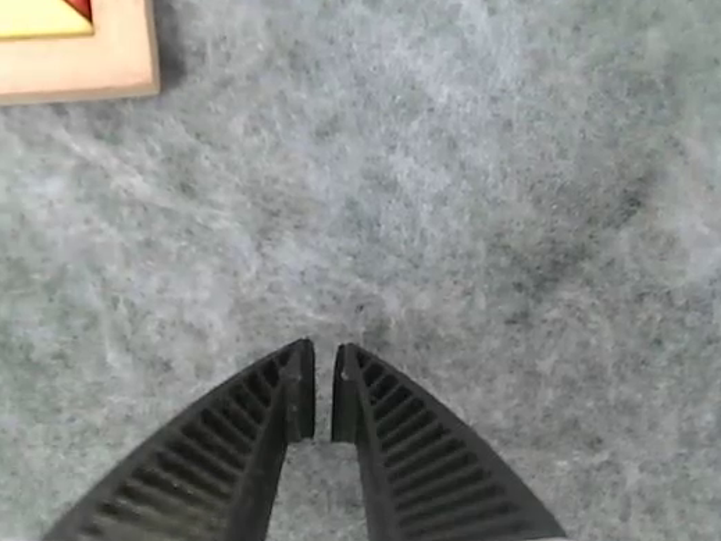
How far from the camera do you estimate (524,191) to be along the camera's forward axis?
5.41 inches

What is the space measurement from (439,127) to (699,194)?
0.061 m

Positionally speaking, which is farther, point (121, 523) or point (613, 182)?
point (613, 182)

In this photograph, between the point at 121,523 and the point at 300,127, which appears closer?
the point at 121,523

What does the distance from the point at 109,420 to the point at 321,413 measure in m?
0.043

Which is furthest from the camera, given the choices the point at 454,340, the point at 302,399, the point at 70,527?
the point at 454,340

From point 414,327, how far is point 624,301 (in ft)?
0.157

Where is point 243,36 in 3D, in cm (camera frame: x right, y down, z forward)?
(-2.4, -4.8, 12.9)

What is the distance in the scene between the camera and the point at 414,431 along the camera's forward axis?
0.342ft

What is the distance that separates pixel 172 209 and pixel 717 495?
0.138 metres

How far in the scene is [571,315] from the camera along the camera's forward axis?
13.9 cm

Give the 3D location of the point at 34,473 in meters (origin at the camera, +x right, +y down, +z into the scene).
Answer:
(-0.066, 0.041, 0.127)

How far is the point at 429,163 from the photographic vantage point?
0.135 m

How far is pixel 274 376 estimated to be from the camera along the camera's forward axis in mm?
119

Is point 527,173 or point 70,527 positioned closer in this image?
point 70,527

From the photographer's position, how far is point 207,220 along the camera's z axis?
0.129m

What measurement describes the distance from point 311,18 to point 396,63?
0.065ft

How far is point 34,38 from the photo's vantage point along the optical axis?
0.390 ft

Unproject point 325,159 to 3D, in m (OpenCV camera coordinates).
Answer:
(-0.007, -0.023, 0.132)

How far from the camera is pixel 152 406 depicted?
129 mm

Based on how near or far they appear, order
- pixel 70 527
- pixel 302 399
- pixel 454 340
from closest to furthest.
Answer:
pixel 70 527
pixel 302 399
pixel 454 340

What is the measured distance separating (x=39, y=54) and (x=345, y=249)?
70mm

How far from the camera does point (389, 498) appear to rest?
88mm
